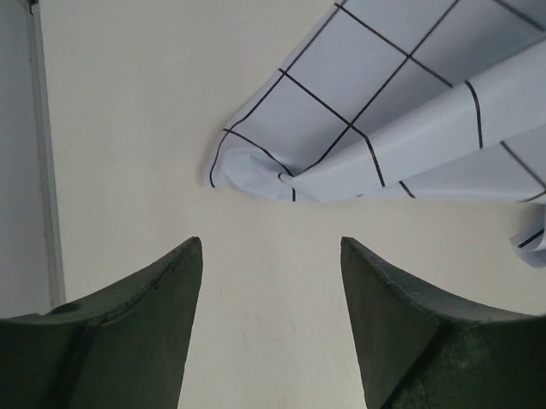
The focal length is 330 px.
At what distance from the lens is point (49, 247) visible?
0.42 m

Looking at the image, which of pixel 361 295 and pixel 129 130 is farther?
pixel 129 130

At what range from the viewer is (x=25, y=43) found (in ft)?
1.43

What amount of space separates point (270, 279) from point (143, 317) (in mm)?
239

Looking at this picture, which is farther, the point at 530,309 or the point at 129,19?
the point at 129,19

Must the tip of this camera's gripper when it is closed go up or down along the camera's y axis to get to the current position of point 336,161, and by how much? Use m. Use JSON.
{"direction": "up", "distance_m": 0.055}

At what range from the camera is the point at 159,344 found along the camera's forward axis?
0.308ft

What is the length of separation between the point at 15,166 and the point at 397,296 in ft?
1.56

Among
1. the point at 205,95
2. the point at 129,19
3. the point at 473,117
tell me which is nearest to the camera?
the point at 473,117

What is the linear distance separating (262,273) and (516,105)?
253 mm

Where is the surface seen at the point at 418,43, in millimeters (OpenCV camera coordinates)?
(129, -146, 297)

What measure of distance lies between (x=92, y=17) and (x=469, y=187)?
0.43 metres

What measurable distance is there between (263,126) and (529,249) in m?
0.25

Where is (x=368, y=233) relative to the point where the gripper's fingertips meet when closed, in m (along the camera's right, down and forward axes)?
(0.086, 0.007, 0.150)

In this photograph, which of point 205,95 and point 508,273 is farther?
point 205,95

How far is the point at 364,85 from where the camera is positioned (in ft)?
1.00

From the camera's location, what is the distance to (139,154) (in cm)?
35.3

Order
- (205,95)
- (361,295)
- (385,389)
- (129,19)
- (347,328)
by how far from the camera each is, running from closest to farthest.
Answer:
(385,389) < (361,295) < (347,328) < (205,95) < (129,19)

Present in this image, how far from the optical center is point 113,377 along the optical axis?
6.8 centimetres

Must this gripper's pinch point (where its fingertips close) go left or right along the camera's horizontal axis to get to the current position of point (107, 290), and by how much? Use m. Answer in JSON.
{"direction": "left", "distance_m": 0.042}

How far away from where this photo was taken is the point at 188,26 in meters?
0.35

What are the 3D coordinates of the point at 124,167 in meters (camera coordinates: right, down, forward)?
(-0.162, -0.041, 0.356)

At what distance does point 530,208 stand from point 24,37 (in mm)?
611

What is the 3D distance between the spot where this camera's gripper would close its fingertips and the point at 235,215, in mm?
181

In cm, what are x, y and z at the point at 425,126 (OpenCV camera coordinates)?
(12.2, -6.4, 27.0)

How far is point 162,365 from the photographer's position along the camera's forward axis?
9.6 cm

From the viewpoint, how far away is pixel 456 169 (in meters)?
0.28
